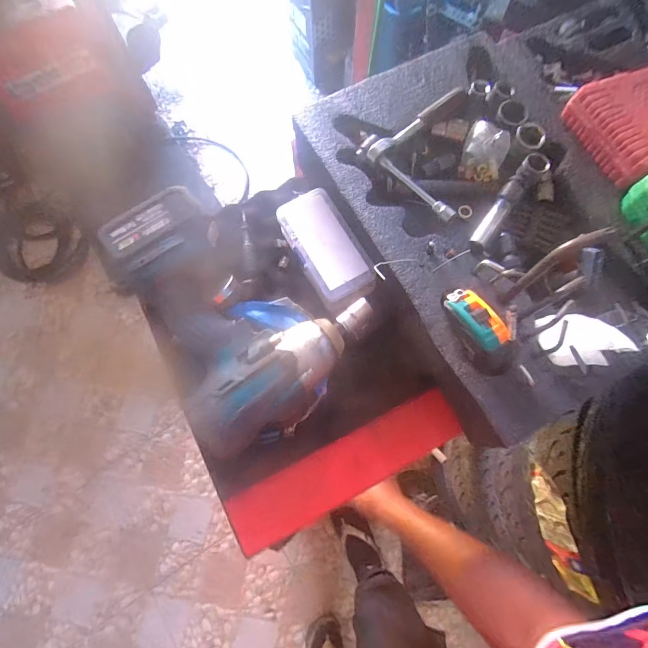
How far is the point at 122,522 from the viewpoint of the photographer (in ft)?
3.963

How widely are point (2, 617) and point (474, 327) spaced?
1.691m

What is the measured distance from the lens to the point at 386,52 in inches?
53.57

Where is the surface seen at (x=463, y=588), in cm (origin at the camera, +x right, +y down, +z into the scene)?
(16.2, 30.9, 43.2)

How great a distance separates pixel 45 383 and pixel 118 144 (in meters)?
1.015

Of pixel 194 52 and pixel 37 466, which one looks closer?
pixel 37 466

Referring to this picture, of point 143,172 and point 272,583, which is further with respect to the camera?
point 143,172

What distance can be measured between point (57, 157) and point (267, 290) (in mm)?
1638

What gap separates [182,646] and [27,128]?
6.360 ft

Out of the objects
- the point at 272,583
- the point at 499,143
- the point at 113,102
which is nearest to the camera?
the point at 499,143

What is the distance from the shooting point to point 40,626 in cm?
116.6

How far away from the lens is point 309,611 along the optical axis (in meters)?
1.151

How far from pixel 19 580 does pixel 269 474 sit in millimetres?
1391

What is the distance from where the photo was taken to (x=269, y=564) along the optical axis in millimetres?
1191

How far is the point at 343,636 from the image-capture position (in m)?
1.103

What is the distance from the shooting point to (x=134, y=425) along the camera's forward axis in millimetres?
1251

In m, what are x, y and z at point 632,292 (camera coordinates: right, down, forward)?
(0.302, -0.031, 0.362)

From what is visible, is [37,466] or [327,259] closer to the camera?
[327,259]

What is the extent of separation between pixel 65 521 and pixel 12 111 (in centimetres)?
152.8

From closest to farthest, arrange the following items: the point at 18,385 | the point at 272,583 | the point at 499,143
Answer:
the point at 499,143 → the point at 272,583 → the point at 18,385

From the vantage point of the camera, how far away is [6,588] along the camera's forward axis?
1189 millimetres

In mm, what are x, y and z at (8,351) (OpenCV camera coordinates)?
(-1155, 102, 1354)

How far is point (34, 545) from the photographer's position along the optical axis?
122.4 centimetres
